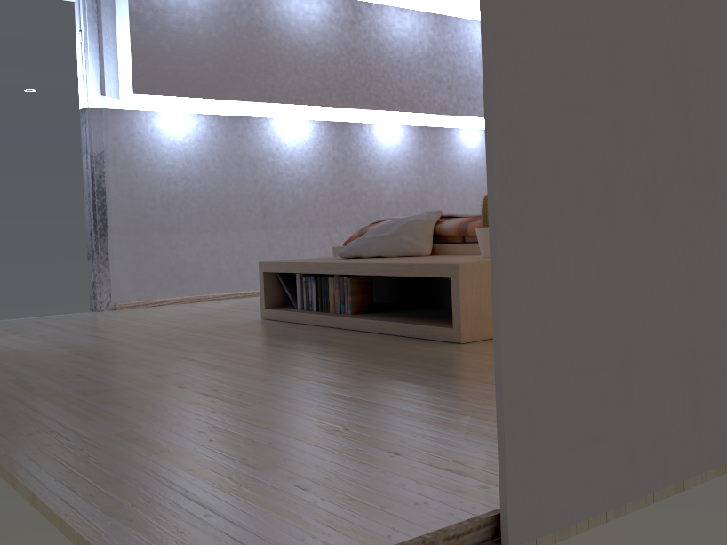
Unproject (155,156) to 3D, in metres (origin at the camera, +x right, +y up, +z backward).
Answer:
(-1.40, 0.78, -5.22)

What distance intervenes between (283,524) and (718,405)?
792 millimetres

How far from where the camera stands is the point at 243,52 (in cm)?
536

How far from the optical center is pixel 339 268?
3607mm

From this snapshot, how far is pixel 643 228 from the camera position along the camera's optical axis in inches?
50.6

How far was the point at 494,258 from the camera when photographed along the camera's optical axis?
1.08 m

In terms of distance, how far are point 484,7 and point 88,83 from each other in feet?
14.4

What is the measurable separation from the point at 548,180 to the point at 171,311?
3.98 m

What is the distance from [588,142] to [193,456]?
0.99 metres

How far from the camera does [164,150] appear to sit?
17.3 ft

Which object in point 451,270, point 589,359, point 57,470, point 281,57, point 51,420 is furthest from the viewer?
point 281,57

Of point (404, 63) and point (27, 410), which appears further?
point (404, 63)

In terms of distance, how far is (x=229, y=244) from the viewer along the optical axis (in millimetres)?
5576

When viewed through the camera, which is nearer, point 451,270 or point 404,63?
point 451,270

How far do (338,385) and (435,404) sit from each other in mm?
393

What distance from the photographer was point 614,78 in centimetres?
124

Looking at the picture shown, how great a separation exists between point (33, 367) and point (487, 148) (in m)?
2.31

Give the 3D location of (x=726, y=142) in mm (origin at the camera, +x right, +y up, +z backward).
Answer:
(652, 234, -1441)

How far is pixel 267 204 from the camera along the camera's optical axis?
576cm

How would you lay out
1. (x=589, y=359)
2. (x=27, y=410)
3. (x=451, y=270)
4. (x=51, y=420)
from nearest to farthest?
1. (x=589, y=359)
2. (x=51, y=420)
3. (x=27, y=410)
4. (x=451, y=270)

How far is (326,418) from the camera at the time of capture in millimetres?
1907

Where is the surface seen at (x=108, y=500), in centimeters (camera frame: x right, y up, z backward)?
(-44, -39, -136)
